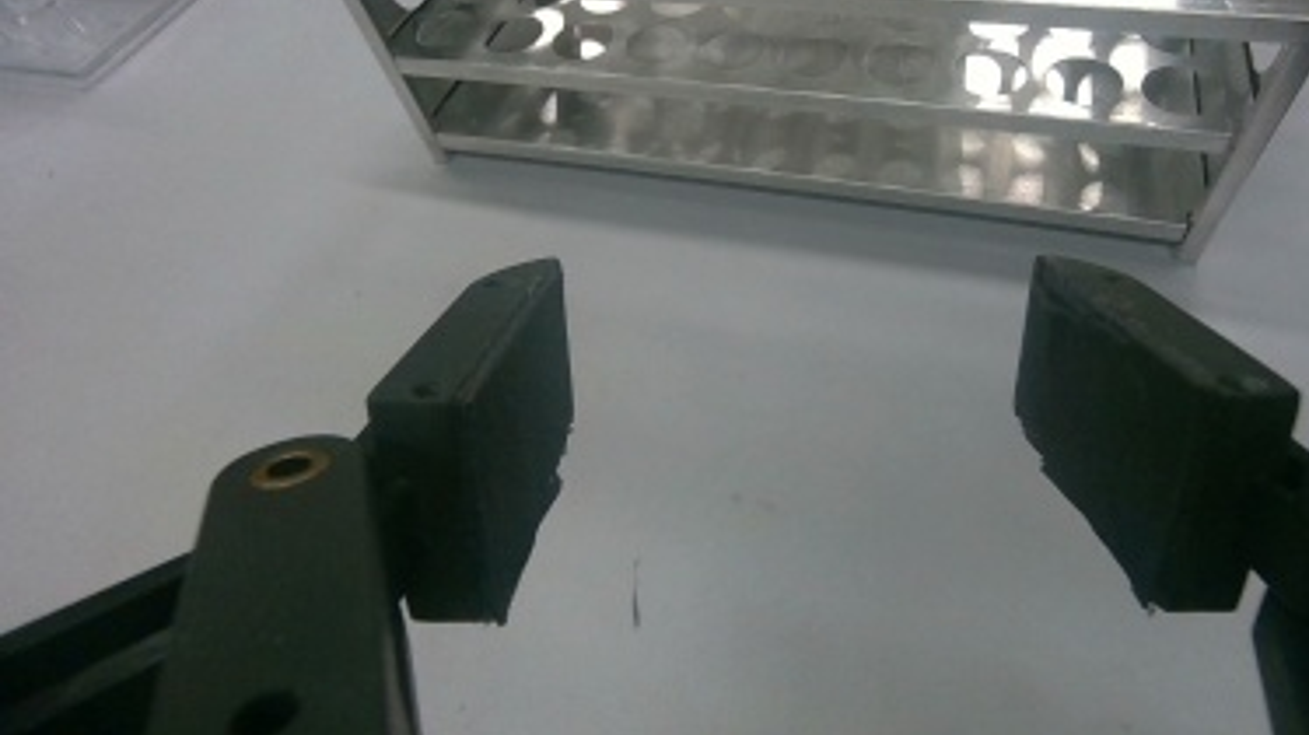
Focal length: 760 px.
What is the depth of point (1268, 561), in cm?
7.0
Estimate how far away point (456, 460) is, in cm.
7.0
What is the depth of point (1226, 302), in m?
0.203
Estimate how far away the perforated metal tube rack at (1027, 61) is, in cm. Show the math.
True size ≈ 24.4 cm
Edge pixels: (393, 78), (1303, 78)
Apparent size = 1303 - 393 = 910 px
Depth = focal length * true size / apparent size = 760 * 24.4 / 910 = 20.4 cm
